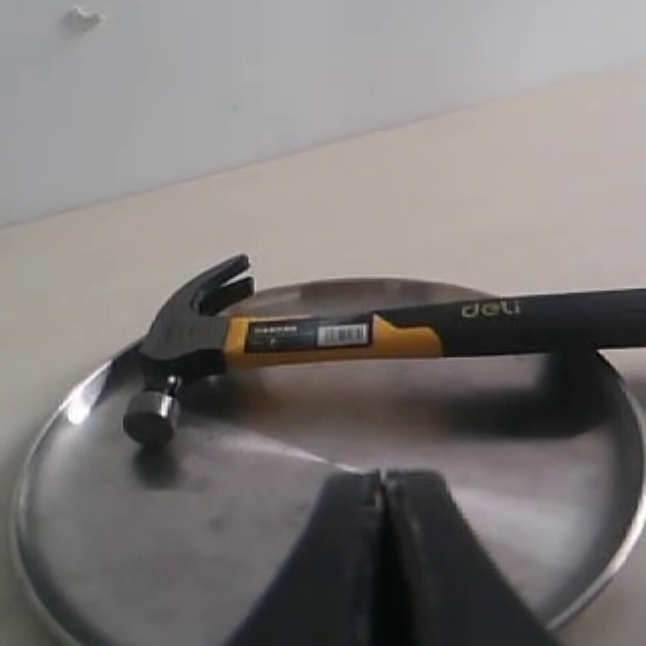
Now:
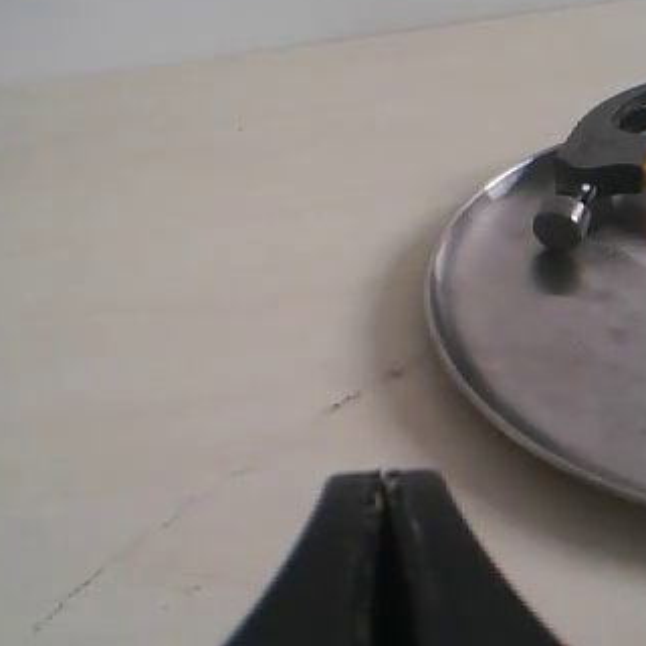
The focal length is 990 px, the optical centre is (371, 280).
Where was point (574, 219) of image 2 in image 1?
[162, 413]
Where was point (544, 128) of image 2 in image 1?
[132, 319]
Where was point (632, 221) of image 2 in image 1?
[224, 400]
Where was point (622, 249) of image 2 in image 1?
[214, 434]
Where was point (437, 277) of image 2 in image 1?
[22, 507]
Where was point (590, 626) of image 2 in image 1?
out of view
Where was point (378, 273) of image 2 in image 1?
out of view
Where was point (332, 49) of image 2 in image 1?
out of view
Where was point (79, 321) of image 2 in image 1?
out of view
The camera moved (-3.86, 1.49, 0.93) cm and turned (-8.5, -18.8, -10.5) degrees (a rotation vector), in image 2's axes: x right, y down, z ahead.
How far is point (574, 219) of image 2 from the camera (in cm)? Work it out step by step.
Match in image 1: (162, 413)
Lens distortion: small
With the camera's turn undone = (162, 413) rotated by (8.5, 18.8, 10.5) degrees = (483, 254)
Shift in x = 483 - 574 = -91 px
Pixels from centre = 483 - 371 = 112 px
Depth = (focal length · move right - pixels from centre · move ahead) / shift = (990 · (-3.86) - 112 · 0.93) / (-91) = (-3821.4 - 104.16) / (-91) = -3925.56 / (-91) = 43.1 cm
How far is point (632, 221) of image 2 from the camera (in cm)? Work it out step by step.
Match in image 1: (224, 400)
Lens distortion: small
With the camera's turn undone = (224, 400) rotated by (8.5, 18.8, 10.5) degrees = (545, 253)
Shift in x = 545 - 632 = -87 px
Pixels from centre = 545 - 371 = 174 px
Depth = (focal length · move right - pixels from centre · move ahead) / shift = (990 · (-3.86) - 174 · 0.93) / (-87) = (-3821.4 - 161.82) / (-87) = -3983.22 / (-87) = 45.8 cm
